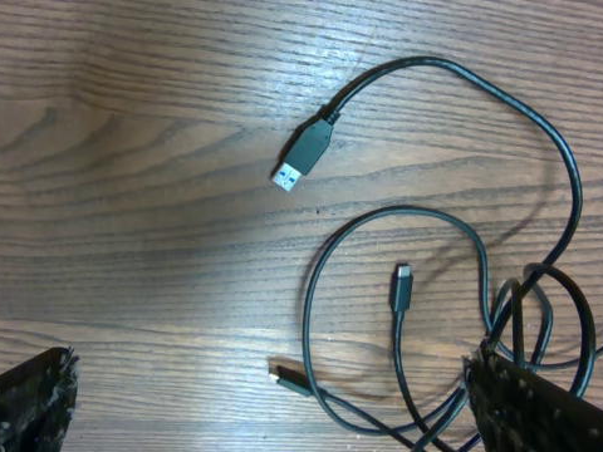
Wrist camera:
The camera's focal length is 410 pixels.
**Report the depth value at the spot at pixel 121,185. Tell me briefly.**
From the lens, the spot at pixel 121,185 is about 20.6 cm away.

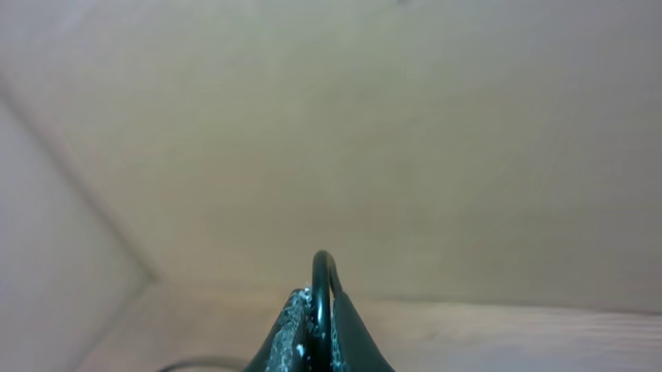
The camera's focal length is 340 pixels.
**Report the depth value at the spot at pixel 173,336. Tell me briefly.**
From the lens, the spot at pixel 173,336 is about 82.4 cm away.

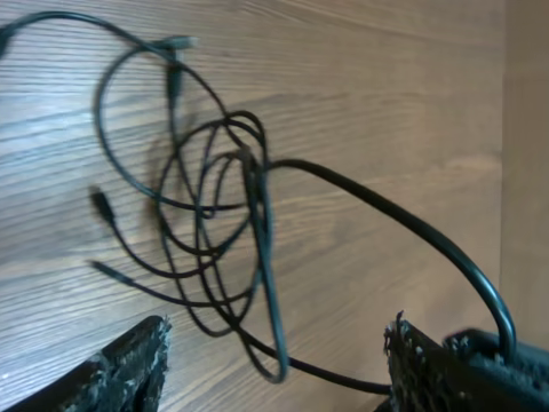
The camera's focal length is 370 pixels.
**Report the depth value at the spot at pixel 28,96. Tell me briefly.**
From the lens, the spot at pixel 28,96 is about 27.3 cm away.

